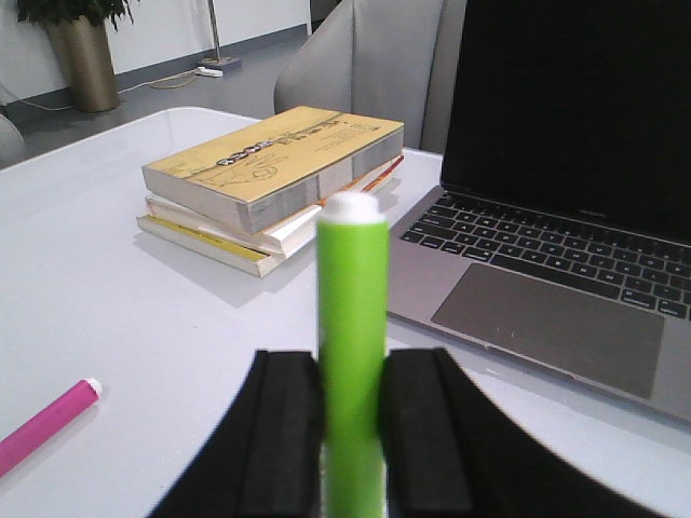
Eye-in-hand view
**What is the depth value of the point at (275, 111)?
A. 18 inches B. 71 inches C. 140 inches D. 36 inches**
D. 36 inches

**Is the point at (383, 334) in front of the point at (179, 362), as seen from the camera?
A. Yes B. No**
A. Yes

**Tell me the distance from the viewpoint to the point at (436, 289).
A. 16 inches B. 8 inches**
A. 16 inches

**How distant is the point at (173, 260) from the point at (489, 172)?
A. 21 inches B. 12 inches C. 7 inches D. 4 inches**
B. 12 inches

**Check whether the distance from the camera to the point at (489, 172) exceeds 30 inches.
A. Yes B. No**
B. No

